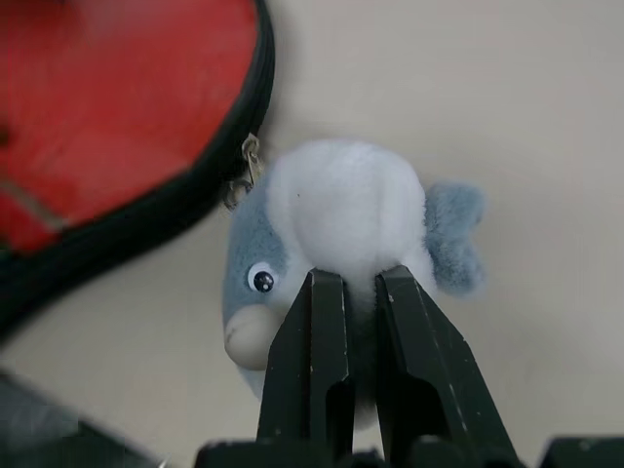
From where the picture was taken, the small plush fish charm @ x=341, y=234 is about 3.5 inches away.
For the spot at pixel x=412, y=315 versus the spot at pixel x=255, y=188, closer to the camera is the spot at pixel x=412, y=315.
The camera sees the spot at pixel x=397, y=218 at a depth of 3.6 inches.
From the viewpoint of this photo, the spot at pixel x=181, y=250 is 6.0 inches away.
The spot at pixel x=190, y=152 is at a depth of 6.1 inches.
From the viewpoint of this photo, the spot at pixel x=463, y=377 is 2.5 inches away.
